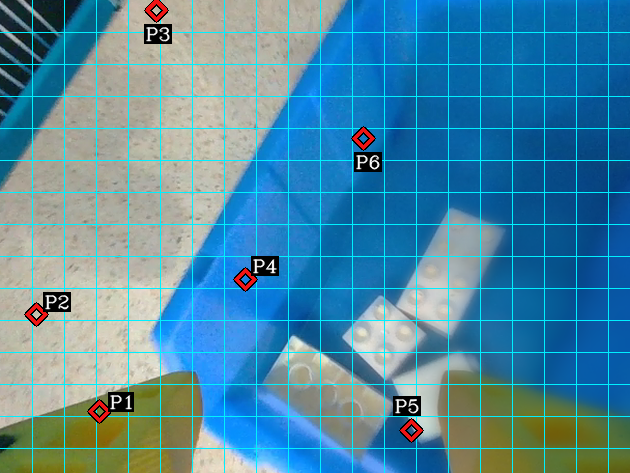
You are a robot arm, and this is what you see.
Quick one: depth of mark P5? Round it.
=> Approximately 8 in
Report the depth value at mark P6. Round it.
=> Approximately 9 in
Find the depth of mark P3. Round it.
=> Approximately 16 in
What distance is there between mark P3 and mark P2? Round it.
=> Approximately 12 in
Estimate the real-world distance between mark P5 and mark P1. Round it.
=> Approximately 7 in
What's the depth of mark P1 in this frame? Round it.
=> Approximately 3 in
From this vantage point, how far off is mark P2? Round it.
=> Approximately 13 in
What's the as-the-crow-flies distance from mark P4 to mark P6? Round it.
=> Approximately 4 in
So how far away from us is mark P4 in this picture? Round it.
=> Approximately 7 in
